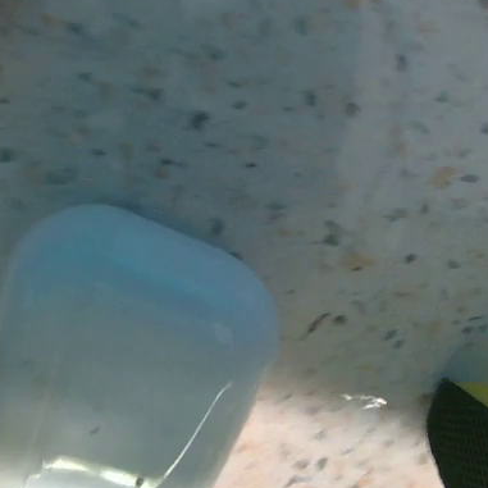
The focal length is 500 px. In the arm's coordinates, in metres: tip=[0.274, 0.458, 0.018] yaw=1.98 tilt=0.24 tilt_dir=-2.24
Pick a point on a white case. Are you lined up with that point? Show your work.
White case: at (121, 365)
Where the gripper would land: (203, 409)
Offset right in the picture ≈ -0.012 m
Offset up in the picture ≈ 0.015 m
Picture right, in the arm's axes = (cos(yaw), sin(yaw)) = (cos(1.98), sin(1.98)) = (-0.398, 0.917)
Picture up, in the arm's axes = (-sin(yaw), cos(yaw)) = (-0.917, -0.398)
Move = offset right * picture right + offset up * picture up = -0.012 * (-0.398, 0.917) + 0.015 * (-0.917, -0.398) = (-0.009, -0.017) m
Target = tip + move = (0.274, 0.458) + (-0.009, -0.017) = (0.265, 0.441) m
Distance to move = sqrt((-0.009)^2 + (-0.017)^2) = 0.019 m
Lined up (within 0.02 m)? 0.019 < 0.02, so yes
